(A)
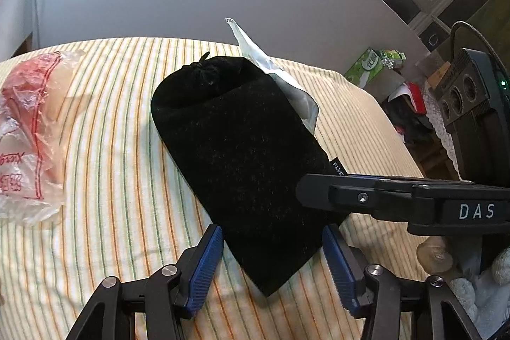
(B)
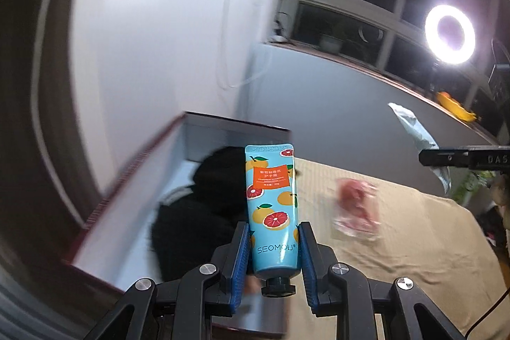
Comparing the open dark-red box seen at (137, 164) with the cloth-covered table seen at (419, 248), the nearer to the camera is the open dark-red box.
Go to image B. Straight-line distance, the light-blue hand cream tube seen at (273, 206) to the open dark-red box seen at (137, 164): 19.1 centimetres.
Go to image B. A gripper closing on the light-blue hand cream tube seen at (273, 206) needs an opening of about 2.7 centimetres.
